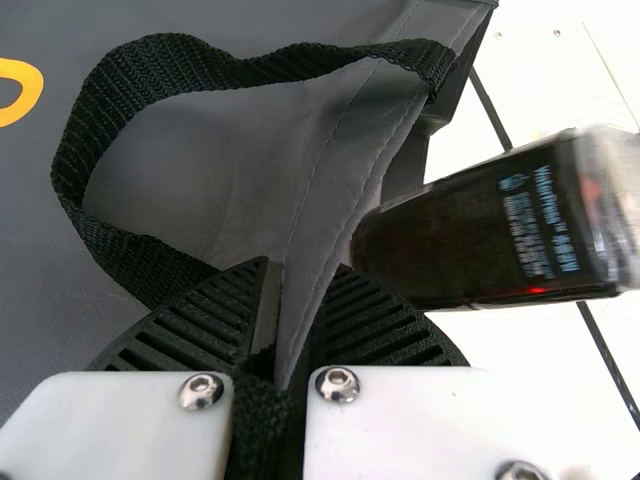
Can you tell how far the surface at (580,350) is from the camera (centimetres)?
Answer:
42.6 centimetres.
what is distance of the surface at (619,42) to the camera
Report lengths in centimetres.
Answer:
61.0 centimetres.
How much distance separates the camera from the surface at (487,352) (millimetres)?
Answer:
392 millimetres.
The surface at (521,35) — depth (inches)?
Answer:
22.7 inches.
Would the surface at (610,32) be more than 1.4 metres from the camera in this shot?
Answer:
No.
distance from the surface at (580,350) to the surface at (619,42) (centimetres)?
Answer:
50.4 centimetres.
